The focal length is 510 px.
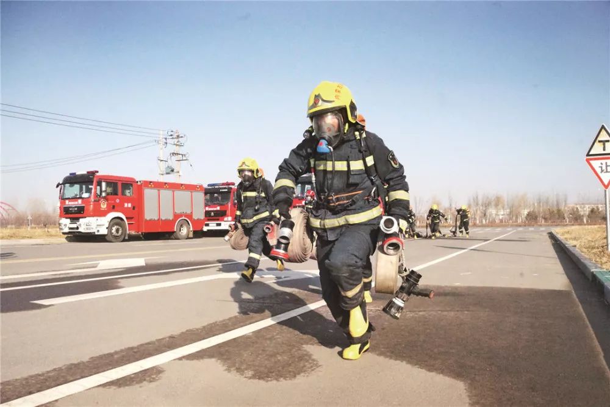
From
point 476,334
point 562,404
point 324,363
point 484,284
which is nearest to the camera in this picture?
point 562,404

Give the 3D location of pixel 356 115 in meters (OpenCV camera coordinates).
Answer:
(0.43, -0.73, 4.23)

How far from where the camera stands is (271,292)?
717cm

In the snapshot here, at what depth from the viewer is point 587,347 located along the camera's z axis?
439 centimetres

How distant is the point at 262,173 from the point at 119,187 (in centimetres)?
1647

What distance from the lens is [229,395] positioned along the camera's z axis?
317 centimetres

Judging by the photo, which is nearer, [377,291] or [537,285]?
[377,291]

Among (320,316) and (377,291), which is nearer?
(377,291)

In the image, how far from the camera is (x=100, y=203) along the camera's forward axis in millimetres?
21859

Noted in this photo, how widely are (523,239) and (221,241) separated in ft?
47.8

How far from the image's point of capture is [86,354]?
4027 millimetres

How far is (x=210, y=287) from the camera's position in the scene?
755 centimetres

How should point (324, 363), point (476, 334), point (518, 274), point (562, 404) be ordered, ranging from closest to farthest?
point (562, 404) < point (324, 363) < point (476, 334) < point (518, 274)

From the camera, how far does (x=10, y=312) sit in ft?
18.5

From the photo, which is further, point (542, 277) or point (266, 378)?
point (542, 277)

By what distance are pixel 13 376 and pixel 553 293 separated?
6891mm

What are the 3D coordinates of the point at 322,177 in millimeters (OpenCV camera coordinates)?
(148, -223, 4309)

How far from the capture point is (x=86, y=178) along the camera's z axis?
21672 mm

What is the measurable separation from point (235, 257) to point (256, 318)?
24.5 feet

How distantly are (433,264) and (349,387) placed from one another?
8.49 metres

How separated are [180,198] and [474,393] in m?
25.3

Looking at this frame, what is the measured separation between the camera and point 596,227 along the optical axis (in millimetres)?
31453

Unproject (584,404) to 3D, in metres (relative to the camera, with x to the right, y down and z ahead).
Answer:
(1.70, 1.22, 3.09)
